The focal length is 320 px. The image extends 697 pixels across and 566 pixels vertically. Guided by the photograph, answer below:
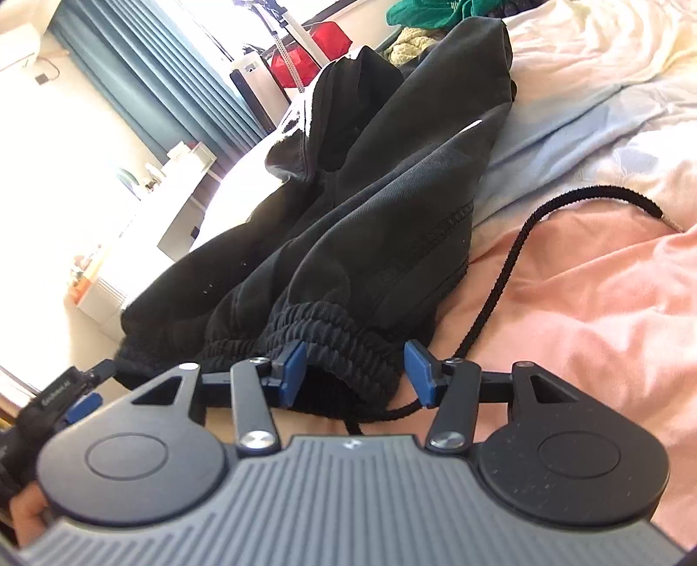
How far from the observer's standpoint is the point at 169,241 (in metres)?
1.782

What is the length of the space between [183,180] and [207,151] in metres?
0.353

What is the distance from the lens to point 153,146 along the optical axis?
183.2cm

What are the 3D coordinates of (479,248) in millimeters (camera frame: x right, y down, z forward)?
(99, -19, 245)

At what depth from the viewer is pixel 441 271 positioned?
0.741ft

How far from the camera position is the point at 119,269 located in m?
1.094

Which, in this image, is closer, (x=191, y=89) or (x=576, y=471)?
(x=576, y=471)

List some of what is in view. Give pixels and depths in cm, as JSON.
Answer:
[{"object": "black drawstring", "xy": [513, 257], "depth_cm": 21.0}, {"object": "pink bed sheet", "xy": [588, 305], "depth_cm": 16.4}]

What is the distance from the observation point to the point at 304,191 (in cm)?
38.3

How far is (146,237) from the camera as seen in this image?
1.259 meters

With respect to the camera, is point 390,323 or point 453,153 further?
point 453,153

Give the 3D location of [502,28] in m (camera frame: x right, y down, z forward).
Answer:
(0.213, -0.354, 0.336)

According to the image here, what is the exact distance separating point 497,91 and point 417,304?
0.315 meters

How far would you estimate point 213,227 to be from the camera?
2.217 feet

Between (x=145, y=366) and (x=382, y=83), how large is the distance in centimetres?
49.7

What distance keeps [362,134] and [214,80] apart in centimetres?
171.8

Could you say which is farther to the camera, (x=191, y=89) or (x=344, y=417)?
(x=191, y=89)

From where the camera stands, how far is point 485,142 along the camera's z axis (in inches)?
11.25
